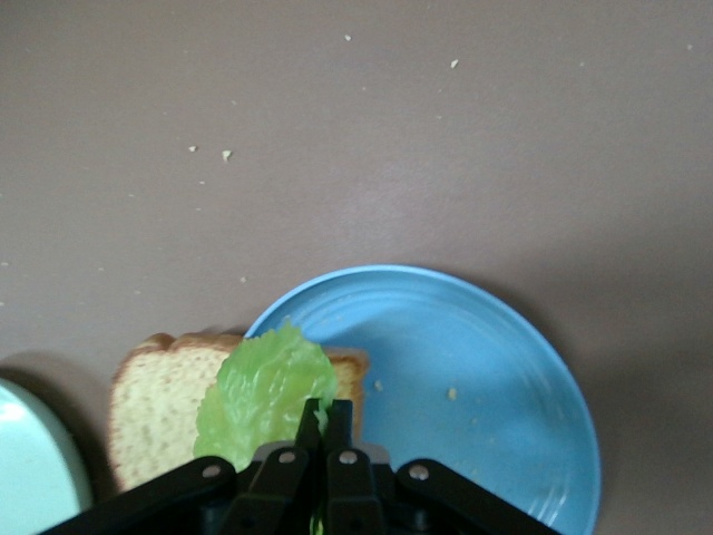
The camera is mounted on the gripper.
The camera is separated from pixel x=109, y=250 by 30.1 cm.
The camera sees the lettuce near x=262, y=389 at a depth of 15.8 cm.
Of the pair pixel x=241, y=317 and the bread near x=152, y=419, the one farther out is pixel x=241, y=317.
